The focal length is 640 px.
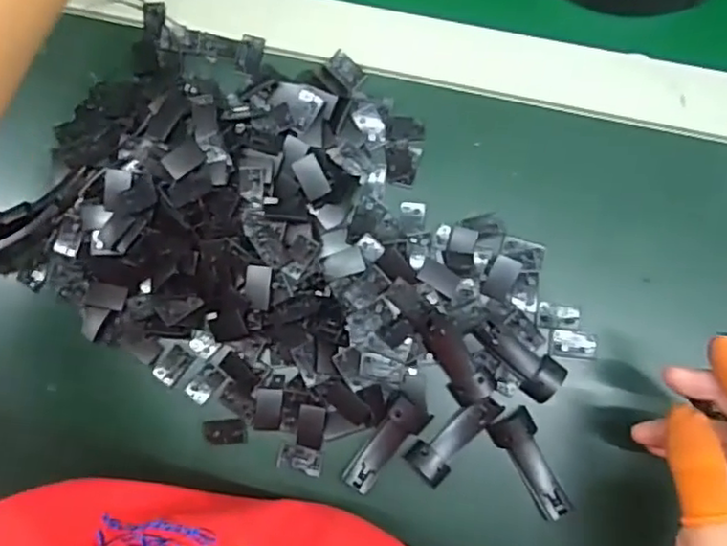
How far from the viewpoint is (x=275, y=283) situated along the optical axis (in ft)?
1.23

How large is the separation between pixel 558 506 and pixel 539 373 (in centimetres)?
7.4

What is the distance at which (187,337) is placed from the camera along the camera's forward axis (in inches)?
15.21

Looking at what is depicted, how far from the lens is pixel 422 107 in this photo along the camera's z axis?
0.41 m

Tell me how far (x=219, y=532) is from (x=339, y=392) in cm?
14.8

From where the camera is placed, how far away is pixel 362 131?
0.40 metres

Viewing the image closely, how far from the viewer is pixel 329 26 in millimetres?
425

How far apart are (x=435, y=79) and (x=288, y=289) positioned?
16.1 centimetres

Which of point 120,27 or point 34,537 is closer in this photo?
point 34,537

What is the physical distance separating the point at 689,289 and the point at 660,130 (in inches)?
3.88

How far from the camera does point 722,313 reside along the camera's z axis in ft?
1.35

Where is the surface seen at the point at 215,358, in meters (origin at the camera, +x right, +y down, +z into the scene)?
(-0.093, 0.053, 0.390)

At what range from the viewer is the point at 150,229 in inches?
14.82

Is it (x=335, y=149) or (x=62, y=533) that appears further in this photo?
(x=335, y=149)

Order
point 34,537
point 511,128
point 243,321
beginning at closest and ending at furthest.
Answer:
point 34,537 → point 243,321 → point 511,128

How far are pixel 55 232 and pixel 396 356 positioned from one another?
0.23m

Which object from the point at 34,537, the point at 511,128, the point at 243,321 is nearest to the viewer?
the point at 34,537

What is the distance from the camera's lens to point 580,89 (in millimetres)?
418

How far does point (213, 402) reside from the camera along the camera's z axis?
15.16 inches

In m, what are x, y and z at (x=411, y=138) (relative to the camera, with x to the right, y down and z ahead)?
(0.028, -0.083, 0.403)

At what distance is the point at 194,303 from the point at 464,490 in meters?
0.19

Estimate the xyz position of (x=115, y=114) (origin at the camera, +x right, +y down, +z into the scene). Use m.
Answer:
(-0.162, -0.103, 0.402)

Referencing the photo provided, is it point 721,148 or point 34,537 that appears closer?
point 34,537
